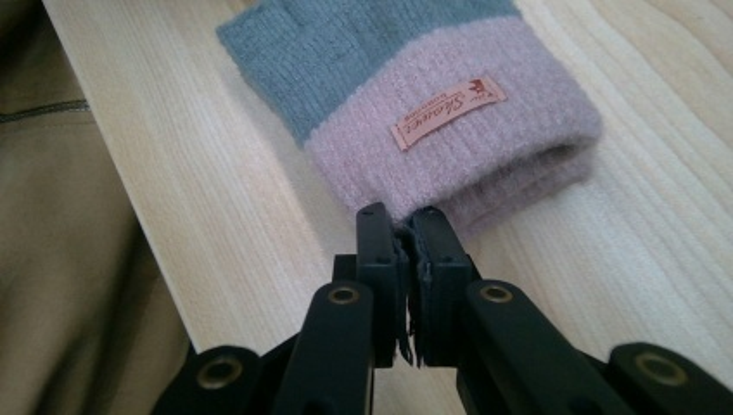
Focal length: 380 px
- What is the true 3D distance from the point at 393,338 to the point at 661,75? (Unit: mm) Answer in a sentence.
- The direct distance between the point at 393,338 and the point at 661,75 works out to 148 millimeters.
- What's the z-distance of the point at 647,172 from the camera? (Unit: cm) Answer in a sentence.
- The point at 647,172 sits 13.9 centimeters from the camera.
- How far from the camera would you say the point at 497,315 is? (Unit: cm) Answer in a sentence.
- Relative to the camera, the point at 497,315 sits at a depth of 6.3 centimeters.
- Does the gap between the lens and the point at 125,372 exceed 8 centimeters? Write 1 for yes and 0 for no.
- 1
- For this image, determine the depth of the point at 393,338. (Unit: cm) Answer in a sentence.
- The camera is separated from the point at 393,338 by 7.6 centimeters.
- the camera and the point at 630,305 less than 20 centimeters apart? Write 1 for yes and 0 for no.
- 1
